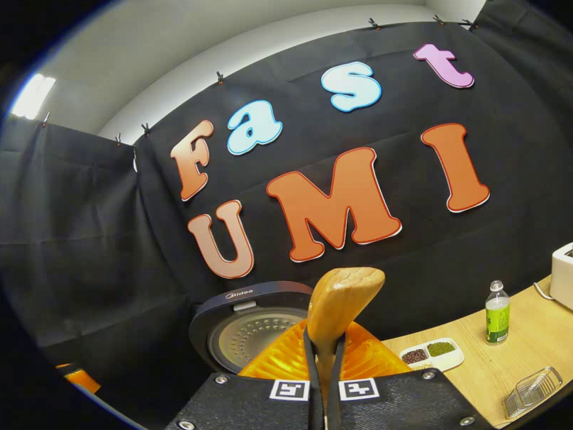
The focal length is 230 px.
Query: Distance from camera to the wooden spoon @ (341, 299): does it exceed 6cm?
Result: yep
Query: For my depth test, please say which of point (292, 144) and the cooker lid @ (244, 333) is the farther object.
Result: point (292, 144)
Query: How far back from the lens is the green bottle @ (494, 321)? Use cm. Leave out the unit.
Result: 28.4
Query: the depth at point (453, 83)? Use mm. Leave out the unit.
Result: 485
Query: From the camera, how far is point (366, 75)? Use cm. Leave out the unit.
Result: 60.6
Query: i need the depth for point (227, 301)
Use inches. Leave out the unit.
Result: 9.1
